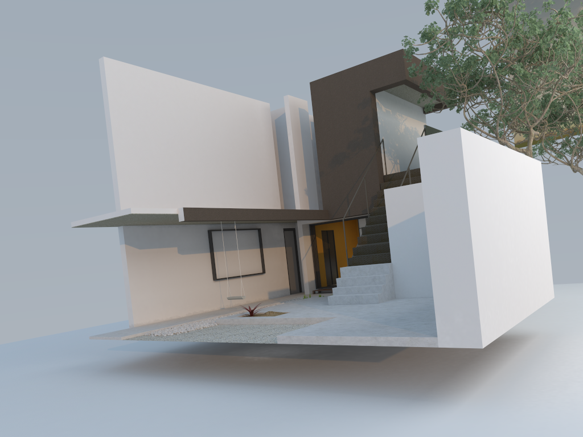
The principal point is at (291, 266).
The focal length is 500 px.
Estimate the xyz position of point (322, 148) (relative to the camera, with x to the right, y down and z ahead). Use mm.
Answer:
(838, -3182, 13576)

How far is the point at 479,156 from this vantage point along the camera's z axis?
5.79m

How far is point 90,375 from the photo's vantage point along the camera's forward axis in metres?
9.52

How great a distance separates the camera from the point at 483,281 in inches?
218

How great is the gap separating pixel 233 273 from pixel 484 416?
8999mm

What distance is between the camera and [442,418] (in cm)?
520

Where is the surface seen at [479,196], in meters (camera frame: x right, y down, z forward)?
(2.11, -0.79, 5.66)

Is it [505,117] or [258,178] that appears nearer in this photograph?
[505,117]

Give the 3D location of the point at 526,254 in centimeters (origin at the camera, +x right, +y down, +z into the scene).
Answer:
(340, -16, 727)

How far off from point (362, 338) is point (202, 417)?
2182mm

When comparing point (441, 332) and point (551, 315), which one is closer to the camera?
point (441, 332)

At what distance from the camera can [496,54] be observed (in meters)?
9.38

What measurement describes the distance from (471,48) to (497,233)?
5573 millimetres

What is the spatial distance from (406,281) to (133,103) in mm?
7126

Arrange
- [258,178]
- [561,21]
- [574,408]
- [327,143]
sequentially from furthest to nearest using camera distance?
[258,178] > [327,143] > [561,21] > [574,408]

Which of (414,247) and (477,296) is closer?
(477,296)

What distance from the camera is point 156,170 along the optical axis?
11.6 metres

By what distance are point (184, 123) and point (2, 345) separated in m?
9.87

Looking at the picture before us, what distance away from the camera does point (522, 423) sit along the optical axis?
4.82m

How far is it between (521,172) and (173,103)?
8.22 metres

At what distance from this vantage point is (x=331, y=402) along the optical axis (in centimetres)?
619

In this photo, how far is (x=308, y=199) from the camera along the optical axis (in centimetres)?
1495

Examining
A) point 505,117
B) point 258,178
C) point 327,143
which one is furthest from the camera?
point 258,178
